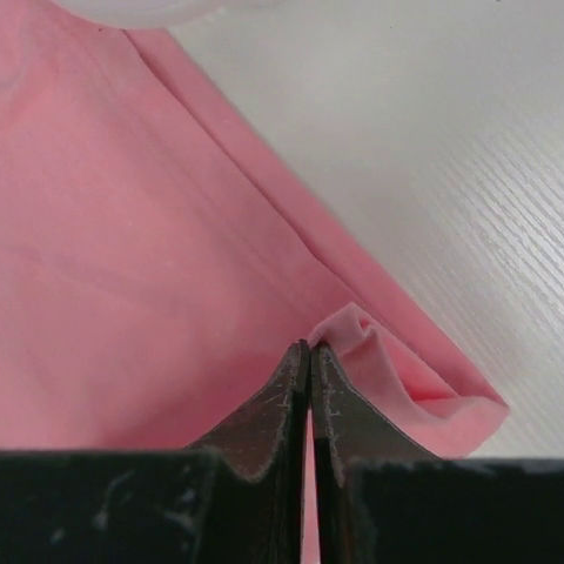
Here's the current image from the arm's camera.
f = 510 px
**Question:** How far past the fingertips, in the pointing direction, is the cloth located at (87, 255)? Measure in meters.
**Answer:** Estimated 0.075m.

**Question:** does the gripper's pointing line pass within 0.04m of the cloth located at (87, 255)
Return a boolean.
**Answer:** False

